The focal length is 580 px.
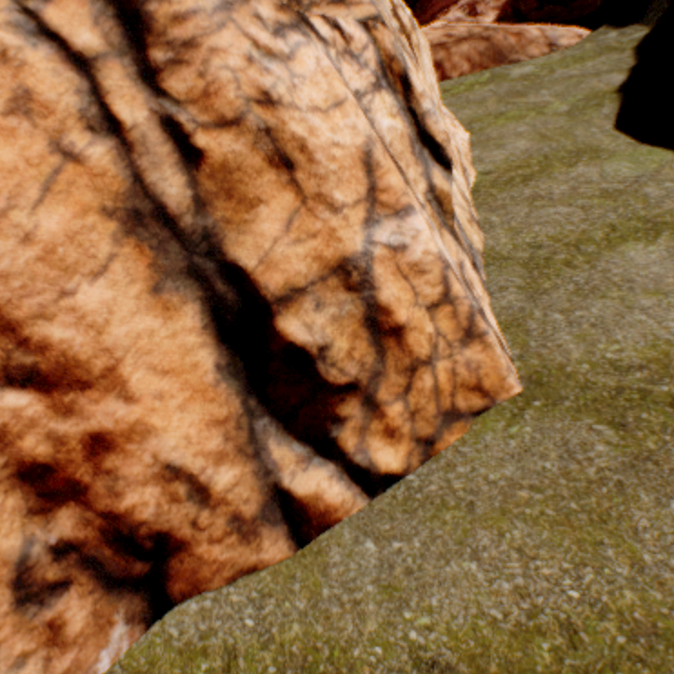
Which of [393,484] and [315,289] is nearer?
[315,289]

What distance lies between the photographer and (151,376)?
5.63 m

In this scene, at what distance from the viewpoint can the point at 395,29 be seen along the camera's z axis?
339 inches

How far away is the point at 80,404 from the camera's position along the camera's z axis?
5.34 m

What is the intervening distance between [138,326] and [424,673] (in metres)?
4.02

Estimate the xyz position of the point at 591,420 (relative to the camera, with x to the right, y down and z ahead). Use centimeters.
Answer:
(288, 92, 709)

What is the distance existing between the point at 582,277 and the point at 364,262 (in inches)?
161

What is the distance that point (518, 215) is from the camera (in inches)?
426

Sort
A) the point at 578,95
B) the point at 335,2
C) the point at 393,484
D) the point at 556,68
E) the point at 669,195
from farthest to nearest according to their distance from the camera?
the point at 556,68
the point at 578,95
the point at 669,195
the point at 335,2
the point at 393,484

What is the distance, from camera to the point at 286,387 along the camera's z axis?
6.28 metres

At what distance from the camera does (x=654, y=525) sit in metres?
6.06

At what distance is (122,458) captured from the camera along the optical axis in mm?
5520

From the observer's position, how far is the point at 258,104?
6.22 metres

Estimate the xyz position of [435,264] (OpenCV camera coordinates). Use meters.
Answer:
(1.19, -0.93, 7.31)

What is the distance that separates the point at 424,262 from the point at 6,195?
4.70 m

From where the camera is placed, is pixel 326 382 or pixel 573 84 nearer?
pixel 326 382

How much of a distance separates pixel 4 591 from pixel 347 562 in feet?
10.6

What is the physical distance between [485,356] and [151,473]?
423 cm

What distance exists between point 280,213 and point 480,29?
1516 centimetres

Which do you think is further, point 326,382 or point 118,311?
point 326,382

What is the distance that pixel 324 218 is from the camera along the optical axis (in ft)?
21.3

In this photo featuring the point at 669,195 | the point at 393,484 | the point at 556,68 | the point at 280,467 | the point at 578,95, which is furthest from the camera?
the point at 556,68

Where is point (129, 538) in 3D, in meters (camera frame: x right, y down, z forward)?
(-2.01, 1.92, 5.57)
